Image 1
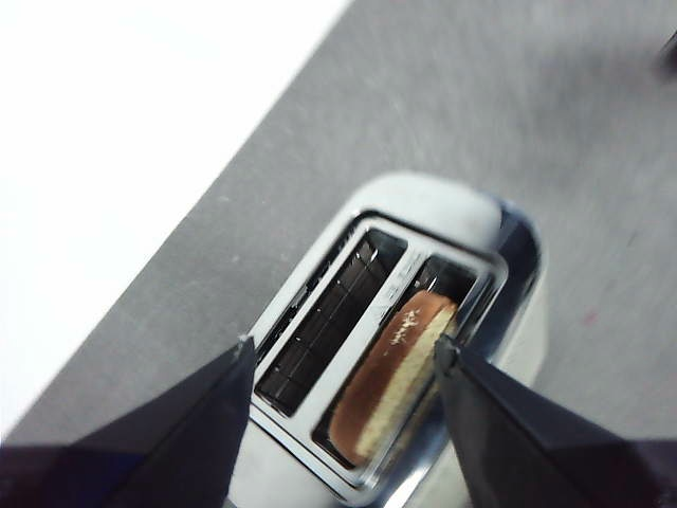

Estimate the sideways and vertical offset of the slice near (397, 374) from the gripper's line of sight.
2.4 cm right, then 7.0 cm down
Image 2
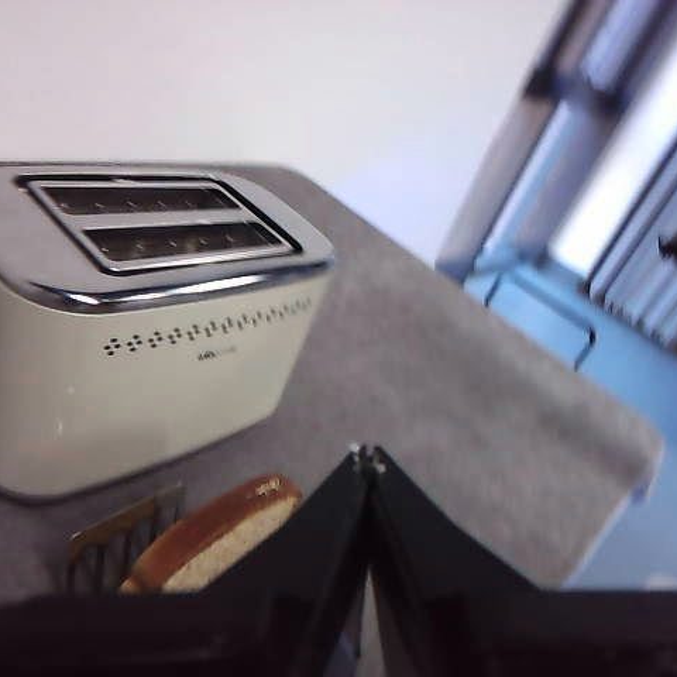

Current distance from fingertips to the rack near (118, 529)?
around 36.1 cm
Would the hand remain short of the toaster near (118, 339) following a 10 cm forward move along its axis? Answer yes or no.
yes
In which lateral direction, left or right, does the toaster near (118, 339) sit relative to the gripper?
left
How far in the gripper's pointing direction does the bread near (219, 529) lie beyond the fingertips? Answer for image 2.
around 15.1 cm
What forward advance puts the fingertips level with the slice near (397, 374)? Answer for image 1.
around 10.0 cm
